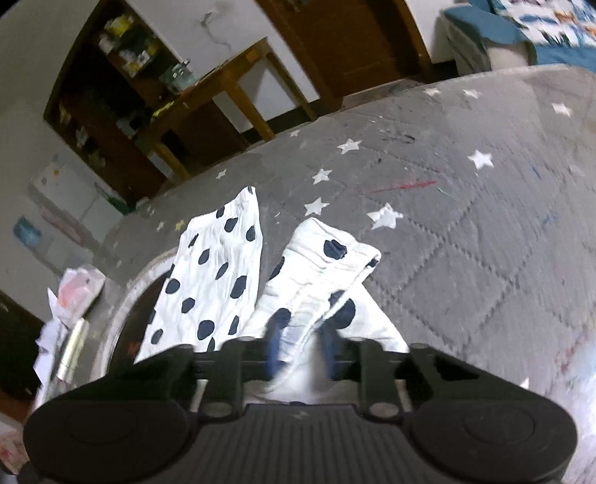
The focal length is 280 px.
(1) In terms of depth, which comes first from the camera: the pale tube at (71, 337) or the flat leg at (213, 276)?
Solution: flat leg
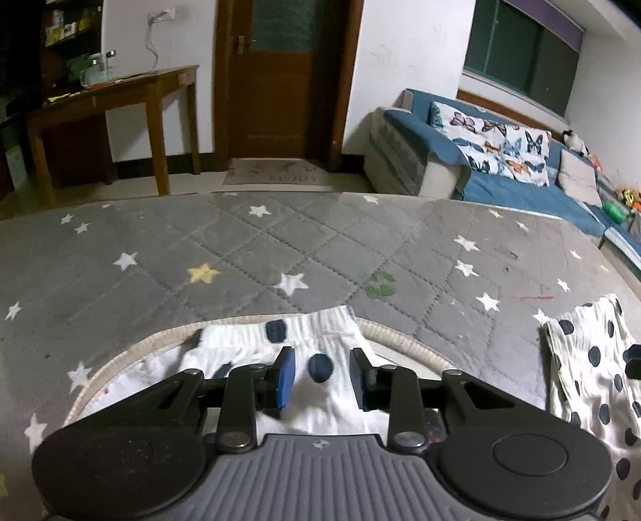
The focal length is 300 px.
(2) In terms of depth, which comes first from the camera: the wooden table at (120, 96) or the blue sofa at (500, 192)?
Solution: wooden table
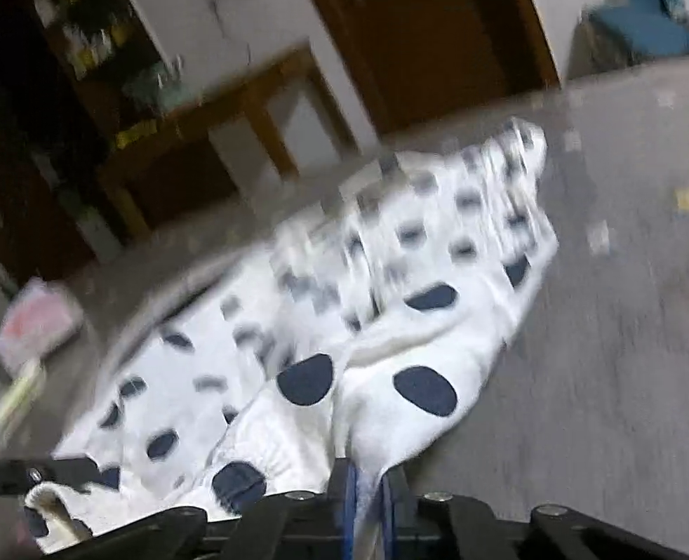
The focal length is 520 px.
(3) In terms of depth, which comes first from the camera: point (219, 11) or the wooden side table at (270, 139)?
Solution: wooden side table at (270, 139)
